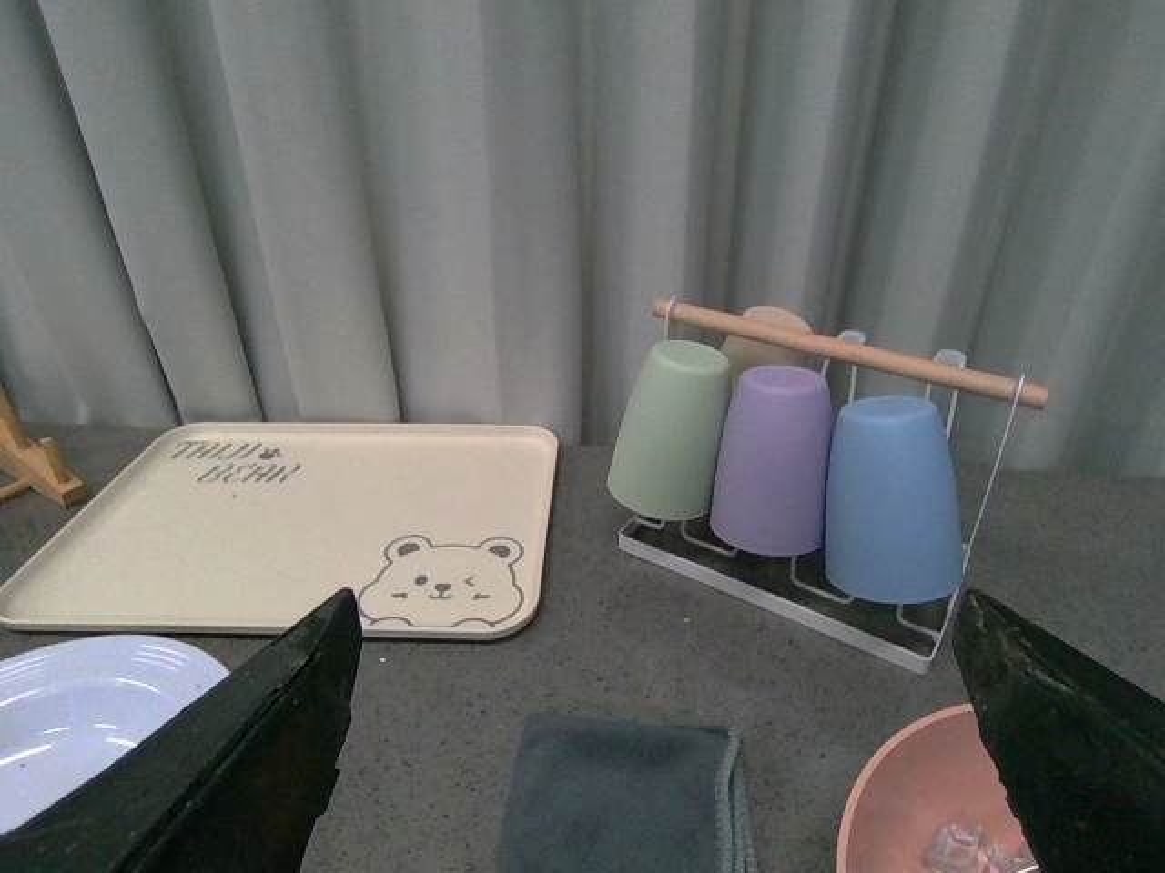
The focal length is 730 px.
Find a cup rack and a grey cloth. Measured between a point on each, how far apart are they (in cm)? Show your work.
Cup rack: pixel (852, 342), depth ~ 45.2 cm
Grey cloth: pixel (628, 797), depth ~ 36.4 cm
Difference in the image plane ~ 28.3 cm
Depth difference = 45.2 - 36.4 = 8.8 cm
Distance = sqrt(difference in the image plane**2 + depth difference**2) = sqrt(28.3**2 + 8.8**2) = 29.6 cm
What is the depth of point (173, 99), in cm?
57.0
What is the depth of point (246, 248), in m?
0.638
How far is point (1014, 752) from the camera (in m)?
0.087
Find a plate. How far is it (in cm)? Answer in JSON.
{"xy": [82, 712], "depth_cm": 41.8}
